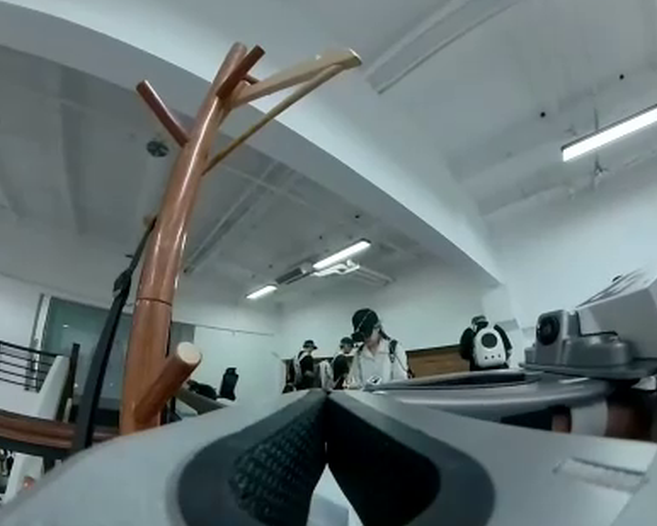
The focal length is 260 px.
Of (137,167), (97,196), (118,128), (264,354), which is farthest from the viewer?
(264,354)

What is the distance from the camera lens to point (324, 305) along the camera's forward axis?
18.042 feet

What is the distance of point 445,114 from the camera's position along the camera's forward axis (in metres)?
2.285

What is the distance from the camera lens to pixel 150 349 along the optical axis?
0.559ft

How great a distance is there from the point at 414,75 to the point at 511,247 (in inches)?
103.17

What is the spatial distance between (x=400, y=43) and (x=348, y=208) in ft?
6.762

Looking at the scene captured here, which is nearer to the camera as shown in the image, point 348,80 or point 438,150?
point 348,80

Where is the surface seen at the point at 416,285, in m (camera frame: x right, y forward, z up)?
(1.470, 4.178, -0.369)

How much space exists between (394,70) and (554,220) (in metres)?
2.852

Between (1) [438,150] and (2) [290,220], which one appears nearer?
(1) [438,150]

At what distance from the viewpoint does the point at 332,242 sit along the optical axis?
4268mm

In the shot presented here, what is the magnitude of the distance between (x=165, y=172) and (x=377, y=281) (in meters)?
3.807

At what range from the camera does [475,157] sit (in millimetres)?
2741

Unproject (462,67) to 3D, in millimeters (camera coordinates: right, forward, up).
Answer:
(1179, 1804, 1726)

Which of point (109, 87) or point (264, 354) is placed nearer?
point (109, 87)

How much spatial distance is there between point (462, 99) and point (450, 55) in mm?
494

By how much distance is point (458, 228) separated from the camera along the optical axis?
91.91 inches

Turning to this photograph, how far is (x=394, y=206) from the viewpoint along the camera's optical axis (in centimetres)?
159.3

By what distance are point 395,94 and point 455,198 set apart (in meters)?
1.249

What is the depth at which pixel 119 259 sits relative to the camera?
4.031 m

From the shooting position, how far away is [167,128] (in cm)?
25.6

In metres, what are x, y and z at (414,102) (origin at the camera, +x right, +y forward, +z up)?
(0.831, 2.191, 1.544)

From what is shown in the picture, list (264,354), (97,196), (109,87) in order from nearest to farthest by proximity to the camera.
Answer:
(109,87) → (97,196) → (264,354)
